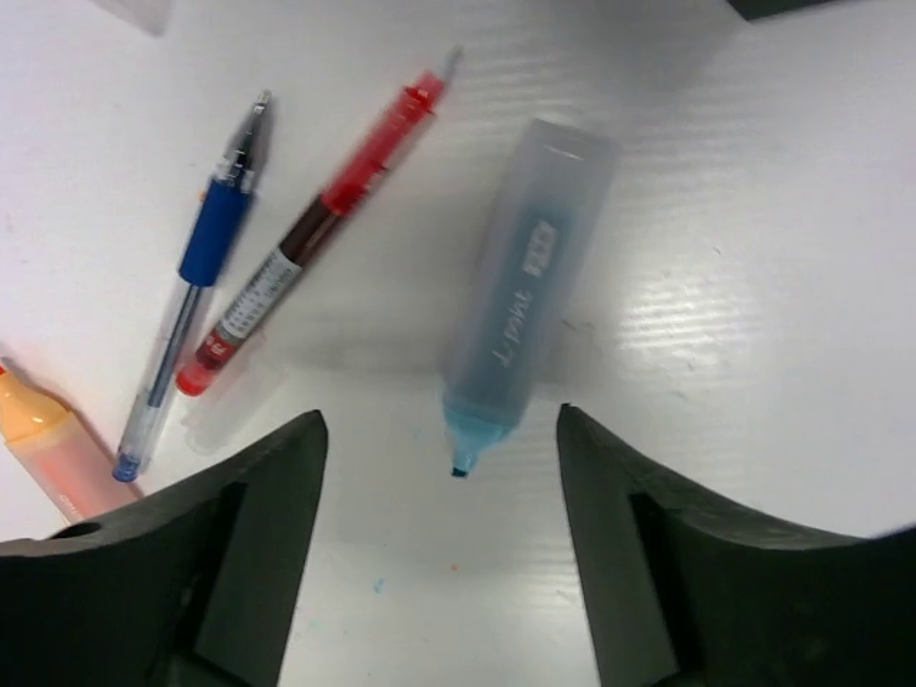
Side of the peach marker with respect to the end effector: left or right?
left
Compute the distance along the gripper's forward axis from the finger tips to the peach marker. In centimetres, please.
approximately 1.3 centimetres
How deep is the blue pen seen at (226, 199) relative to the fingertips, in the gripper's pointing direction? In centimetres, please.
approximately 4.0 centimetres
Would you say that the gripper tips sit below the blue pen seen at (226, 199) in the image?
yes
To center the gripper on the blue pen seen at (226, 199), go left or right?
left
